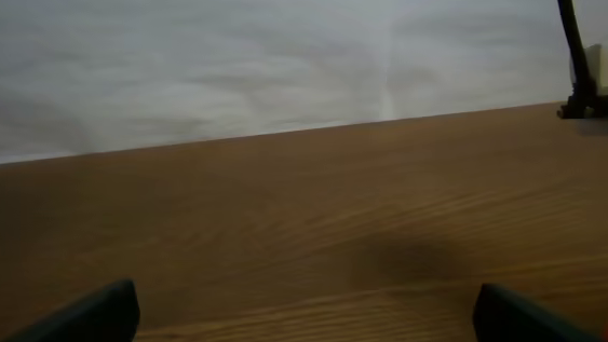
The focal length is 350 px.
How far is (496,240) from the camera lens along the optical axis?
366 millimetres

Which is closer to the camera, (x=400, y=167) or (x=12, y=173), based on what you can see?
(x=400, y=167)

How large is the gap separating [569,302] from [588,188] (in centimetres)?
21.9

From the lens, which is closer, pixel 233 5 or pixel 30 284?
pixel 30 284

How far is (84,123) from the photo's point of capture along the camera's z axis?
23.05 inches

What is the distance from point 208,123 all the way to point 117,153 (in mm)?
165

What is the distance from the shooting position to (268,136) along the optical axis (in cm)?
63.0

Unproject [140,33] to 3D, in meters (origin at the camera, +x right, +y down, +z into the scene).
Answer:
(-0.251, -0.211, 0.538)

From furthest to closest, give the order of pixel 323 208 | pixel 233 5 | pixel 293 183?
pixel 233 5
pixel 293 183
pixel 323 208

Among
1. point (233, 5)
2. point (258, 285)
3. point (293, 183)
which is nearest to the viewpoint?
point (258, 285)

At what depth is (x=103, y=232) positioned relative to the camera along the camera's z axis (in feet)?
1.35

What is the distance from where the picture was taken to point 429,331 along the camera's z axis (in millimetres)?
276

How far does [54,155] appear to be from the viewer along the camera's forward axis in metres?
0.60

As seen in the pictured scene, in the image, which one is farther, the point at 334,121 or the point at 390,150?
the point at 334,121

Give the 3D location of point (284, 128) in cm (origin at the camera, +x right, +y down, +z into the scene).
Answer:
(-3.6, -7.7, 64.7)

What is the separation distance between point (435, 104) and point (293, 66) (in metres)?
0.28

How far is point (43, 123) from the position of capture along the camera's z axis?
1.887 ft

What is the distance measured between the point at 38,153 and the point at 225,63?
36.1 cm

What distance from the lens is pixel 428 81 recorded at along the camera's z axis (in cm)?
64.5

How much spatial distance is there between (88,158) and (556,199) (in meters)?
0.70

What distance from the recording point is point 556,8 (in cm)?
61.7

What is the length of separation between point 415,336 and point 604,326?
0.15 metres

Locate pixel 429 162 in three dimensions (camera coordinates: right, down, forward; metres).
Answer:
(0.185, -0.013, 0.518)
